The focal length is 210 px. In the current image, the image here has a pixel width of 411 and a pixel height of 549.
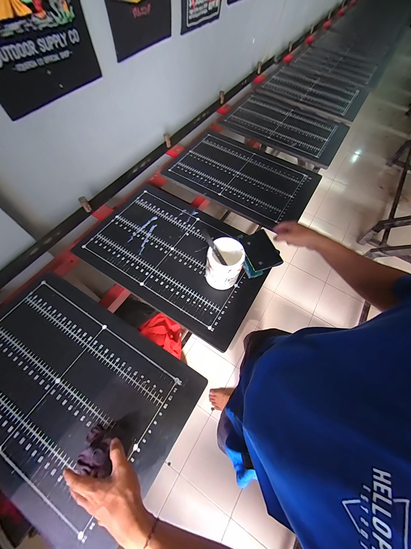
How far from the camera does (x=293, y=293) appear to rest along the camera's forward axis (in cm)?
175.0

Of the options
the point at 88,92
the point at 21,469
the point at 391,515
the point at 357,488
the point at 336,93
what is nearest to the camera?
the point at 391,515

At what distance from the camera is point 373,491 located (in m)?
0.171

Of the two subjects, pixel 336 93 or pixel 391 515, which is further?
pixel 336 93

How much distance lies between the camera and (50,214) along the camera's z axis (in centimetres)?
76.2

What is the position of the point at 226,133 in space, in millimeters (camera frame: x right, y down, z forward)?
(107, -728, 1089)

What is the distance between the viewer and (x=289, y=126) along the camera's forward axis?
3.738 ft

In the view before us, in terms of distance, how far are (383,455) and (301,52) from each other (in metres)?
2.477

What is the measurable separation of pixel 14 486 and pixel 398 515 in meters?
0.667

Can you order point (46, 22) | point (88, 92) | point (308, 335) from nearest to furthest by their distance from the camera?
point (308, 335), point (46, 22), point (88, 92)

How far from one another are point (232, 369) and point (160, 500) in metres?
0.731

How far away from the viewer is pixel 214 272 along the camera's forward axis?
0.586 meters

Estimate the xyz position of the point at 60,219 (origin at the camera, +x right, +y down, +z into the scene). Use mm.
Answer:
(-539, -204, 787)

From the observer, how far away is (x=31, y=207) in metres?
0.724

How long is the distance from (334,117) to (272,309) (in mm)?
1257

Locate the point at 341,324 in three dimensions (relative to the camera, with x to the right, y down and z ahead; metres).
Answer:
(1.032, 0.380, 1.607)

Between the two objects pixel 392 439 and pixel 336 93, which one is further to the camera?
pixel 336 93

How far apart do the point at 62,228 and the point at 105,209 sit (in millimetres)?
169

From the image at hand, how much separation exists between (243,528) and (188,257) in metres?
1.371

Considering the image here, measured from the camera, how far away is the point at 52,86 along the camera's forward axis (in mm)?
593

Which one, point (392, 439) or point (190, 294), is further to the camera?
point (190, 294)

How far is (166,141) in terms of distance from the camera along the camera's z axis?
38.71 inches

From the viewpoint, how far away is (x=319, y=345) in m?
0.342
